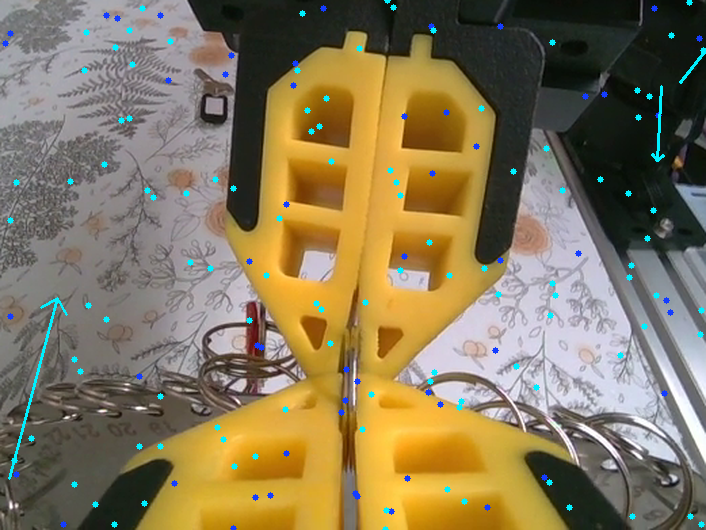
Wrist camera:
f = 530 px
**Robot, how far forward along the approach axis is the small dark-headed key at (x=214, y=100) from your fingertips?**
37.9 cm

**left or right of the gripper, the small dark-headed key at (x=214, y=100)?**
Left

